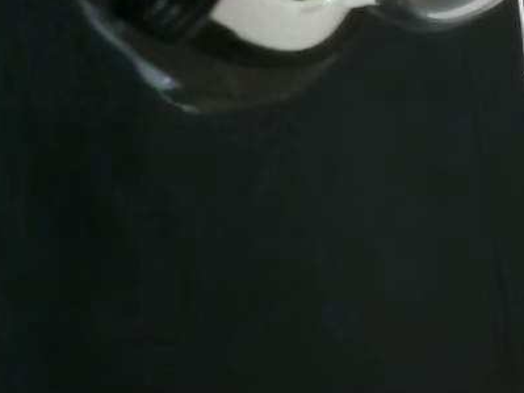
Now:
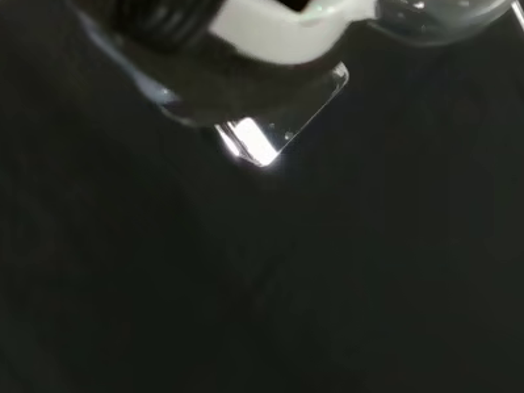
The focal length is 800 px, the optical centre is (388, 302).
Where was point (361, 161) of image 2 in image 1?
[313, 104]
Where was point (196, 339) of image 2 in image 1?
[118, 247]
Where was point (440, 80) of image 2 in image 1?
[403, 43]
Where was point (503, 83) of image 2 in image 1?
[455, 59]
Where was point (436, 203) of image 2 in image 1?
[367, 161]
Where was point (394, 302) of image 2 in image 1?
[305, 248]
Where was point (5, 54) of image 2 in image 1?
out of view
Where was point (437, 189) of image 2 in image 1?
[372, 149]
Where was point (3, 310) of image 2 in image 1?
out of view
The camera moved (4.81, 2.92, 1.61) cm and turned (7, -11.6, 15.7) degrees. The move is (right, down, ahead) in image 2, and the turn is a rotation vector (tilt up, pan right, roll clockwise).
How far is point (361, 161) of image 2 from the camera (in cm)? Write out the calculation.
Match in image 1: (313, 104)
Lens distortion: small
Corrected for the turn = (313, 104) rotated by (-7, 11.6, -15.7) degrees = (437, 210)
Parallax in x = 437 - 361 = 76 px
Pixels from centre = 437 - 388 = 49 px
Depth = (focal length · move right - pixels from centre · move ahead) / parallax = (800 · 4.81 - 49 · 1.61) / 76 = (3848 - 78.89) / 76 = 3769.11 / 76 = 49.6 cm
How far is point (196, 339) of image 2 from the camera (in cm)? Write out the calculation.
Match in image 1: (118, 247)
Lens distortion: small
Corrected for the turn = (118, 247) rotated by (-7, 11.6, -15.7) degrees = (295, 395)
Parallax in x = 295 - 196 = 99 px
Pixels from centre = 295 - 388 = -93 px
Depth = (focal length · move right - pixels from centre · move ahead) / parallax = (800 · 4.81 - (-93) · 1.61) / 99 = (3848 - (-149.73)) / 99 = 3997.73 / 99 = 40.4 cm
